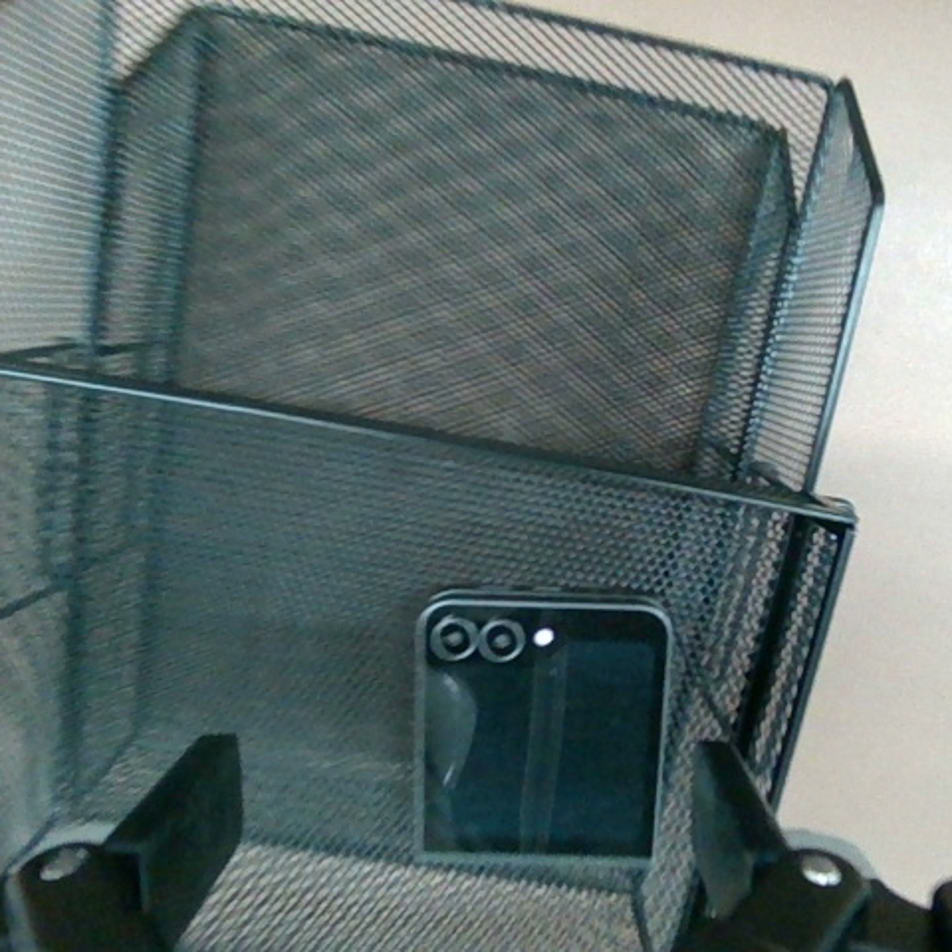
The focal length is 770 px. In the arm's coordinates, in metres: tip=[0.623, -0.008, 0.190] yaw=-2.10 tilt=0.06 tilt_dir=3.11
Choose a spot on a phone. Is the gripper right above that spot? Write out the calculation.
Phone: at (544, 685)
Where the gripper would land: (478, 656)
Offset right in the image ≈ 0.018 m
Offset up in the image ≈ -0.009 m
Image right, in the arm's axes = (cos(yaw), sin(yaw)) = (cos(-2.10), sin(-2.10)) = (-0.505, -0.863)
Image up, in the arm's axes = (-sin(yaw), cos(yaw)) = (0.863, -0.505)
Move = offset right × image right + offset up × image up = 0.018 × (-0.505, -0.863) + (-0.009) × (0.863, -0.505) = (-0.017, -0.011) m
Goal = tip + move = (0.623, -0.008) + (-0.017, -0.011) = (0.606, -0.019) m
Length of the move = √((-0.017)² + (-0.011)²) = 0.02025 m
Lined up (within 0.02 m)? 0.02025 ≥ 0.02, so no
